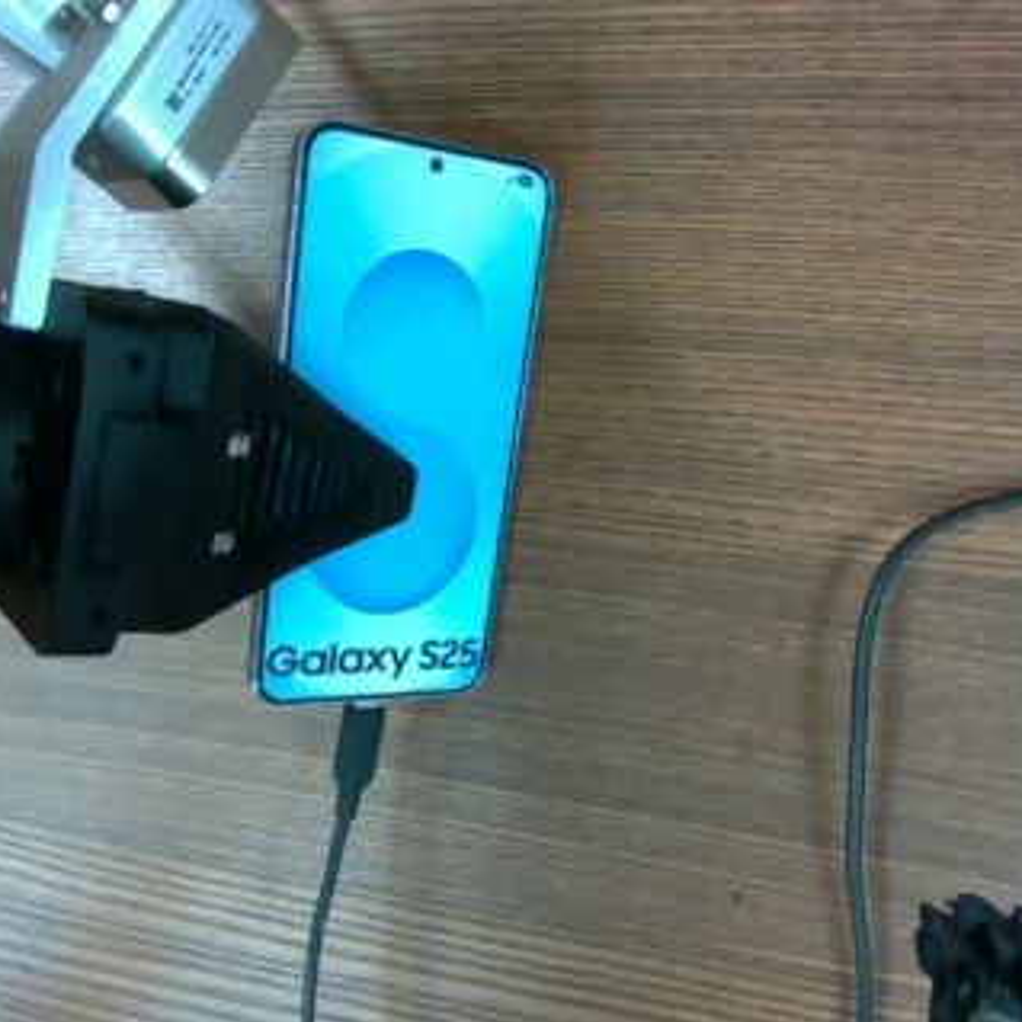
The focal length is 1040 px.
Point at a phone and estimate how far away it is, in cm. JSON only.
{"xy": [421, 235], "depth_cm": 25.9}
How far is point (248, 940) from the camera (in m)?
0.353
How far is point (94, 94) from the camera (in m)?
0.188
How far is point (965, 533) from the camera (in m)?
0.266
